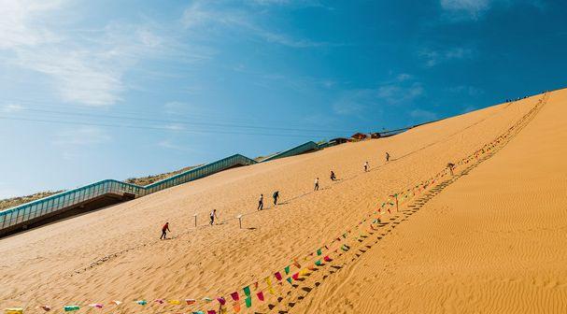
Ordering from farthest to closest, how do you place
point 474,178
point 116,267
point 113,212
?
point 113,212, point 474,178, point 116,267

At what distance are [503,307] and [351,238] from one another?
6.90 metres

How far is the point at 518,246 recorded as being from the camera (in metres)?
10.8

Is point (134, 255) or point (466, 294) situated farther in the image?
point (134, 255)

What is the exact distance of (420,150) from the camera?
36.3m

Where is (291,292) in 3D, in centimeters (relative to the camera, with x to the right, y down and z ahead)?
(26, 416, 1050)

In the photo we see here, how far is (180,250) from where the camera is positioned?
16.9 metres

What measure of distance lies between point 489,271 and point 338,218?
9377mm

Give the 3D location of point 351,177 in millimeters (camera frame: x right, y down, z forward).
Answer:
(6118, 1802, 30750)

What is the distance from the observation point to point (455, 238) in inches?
488

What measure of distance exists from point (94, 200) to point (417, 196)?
3457 centimetres

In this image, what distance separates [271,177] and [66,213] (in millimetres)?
21644

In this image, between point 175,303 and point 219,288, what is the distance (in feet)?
6.19

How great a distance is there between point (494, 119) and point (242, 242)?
42.1 meters

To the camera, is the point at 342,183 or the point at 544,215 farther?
the point at 342,183

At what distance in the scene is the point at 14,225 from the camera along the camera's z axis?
104 ft

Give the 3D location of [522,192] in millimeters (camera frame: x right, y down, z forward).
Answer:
(11147, 1633, 15977)

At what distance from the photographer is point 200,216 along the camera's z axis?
984 inches

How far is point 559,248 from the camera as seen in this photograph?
1003cm

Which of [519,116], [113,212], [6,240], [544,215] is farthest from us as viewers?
[519,116]

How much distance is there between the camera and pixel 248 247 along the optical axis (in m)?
15.9

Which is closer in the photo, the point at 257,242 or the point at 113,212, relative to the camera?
the point at 257,242

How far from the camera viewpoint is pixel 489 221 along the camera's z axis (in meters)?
13.3
